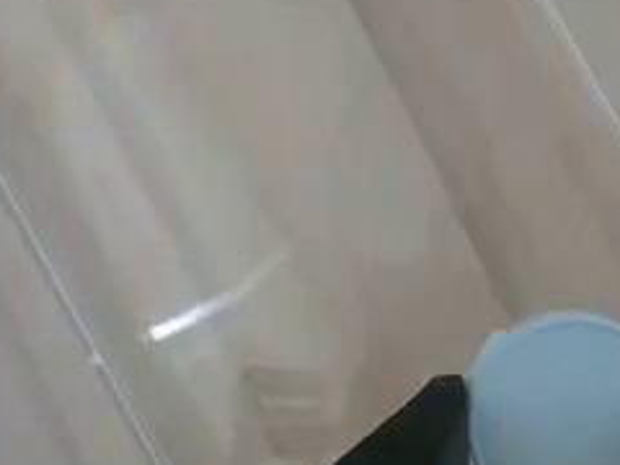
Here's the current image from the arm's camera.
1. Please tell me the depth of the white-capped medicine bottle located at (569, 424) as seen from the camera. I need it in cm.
The camera is 9.8 cm from the white-capped medicine bottle located at (569, 424).
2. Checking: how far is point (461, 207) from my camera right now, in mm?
It's roughly 179 mm from the lens.
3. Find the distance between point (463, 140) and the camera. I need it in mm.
180 mm or so.
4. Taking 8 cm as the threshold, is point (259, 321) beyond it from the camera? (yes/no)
yes
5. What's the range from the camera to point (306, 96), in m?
0.187 m or so.
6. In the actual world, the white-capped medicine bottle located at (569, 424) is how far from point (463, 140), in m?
Close to 0.093 m.
